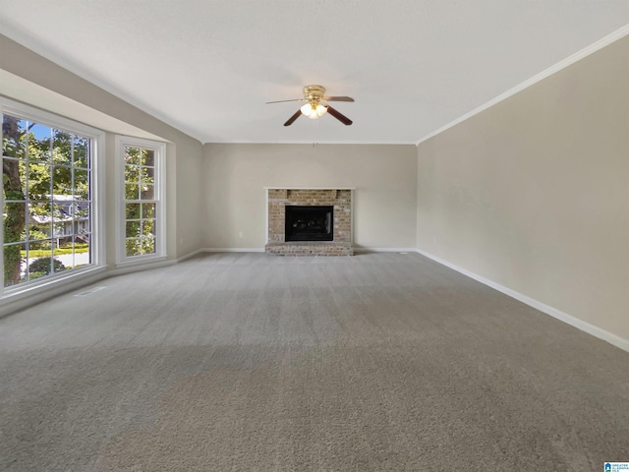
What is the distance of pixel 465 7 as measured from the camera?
2064 millimetres

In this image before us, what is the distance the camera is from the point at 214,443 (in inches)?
55.7

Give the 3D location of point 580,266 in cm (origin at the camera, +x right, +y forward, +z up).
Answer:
(247, 277, -29)

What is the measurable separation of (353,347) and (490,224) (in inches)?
116

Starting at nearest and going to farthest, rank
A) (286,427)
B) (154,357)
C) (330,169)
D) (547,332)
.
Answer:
1. (286,427)
2. (154,357)
3. (547,332)
4. (330,169)

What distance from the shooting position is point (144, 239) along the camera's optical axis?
5.15 metres

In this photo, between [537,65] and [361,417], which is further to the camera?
[537,65]

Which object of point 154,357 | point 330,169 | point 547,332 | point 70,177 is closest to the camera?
point 154,357

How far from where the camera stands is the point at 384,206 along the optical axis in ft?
22.5

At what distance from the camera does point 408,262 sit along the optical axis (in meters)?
5.77

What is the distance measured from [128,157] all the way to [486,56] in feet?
16.7

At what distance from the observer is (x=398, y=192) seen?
6832 millimetres

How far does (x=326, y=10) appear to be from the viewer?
2104 mm

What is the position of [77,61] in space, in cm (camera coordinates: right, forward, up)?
(-230, 289, 169)

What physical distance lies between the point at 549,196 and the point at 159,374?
3897 mm

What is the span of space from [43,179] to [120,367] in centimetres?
293

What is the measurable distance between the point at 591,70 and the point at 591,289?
6.37ft

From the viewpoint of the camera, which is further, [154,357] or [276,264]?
[276,264]

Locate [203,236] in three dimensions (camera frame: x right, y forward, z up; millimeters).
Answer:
(-2498, 6734, -11)

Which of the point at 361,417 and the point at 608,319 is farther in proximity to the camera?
the point at 608,319

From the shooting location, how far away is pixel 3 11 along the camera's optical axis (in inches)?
85.3

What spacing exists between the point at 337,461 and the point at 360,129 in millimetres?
5166

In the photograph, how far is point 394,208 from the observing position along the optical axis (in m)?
6.86
